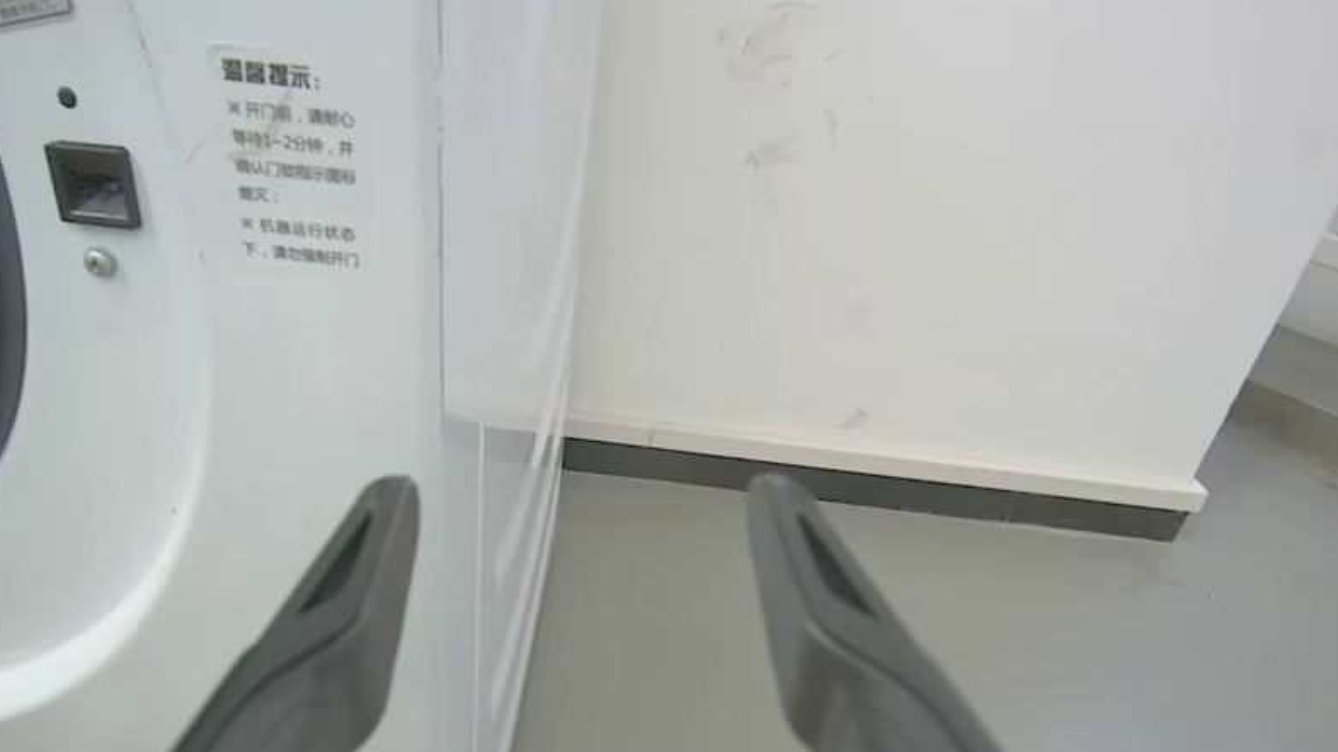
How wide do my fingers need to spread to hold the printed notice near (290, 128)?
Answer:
About 35 mm
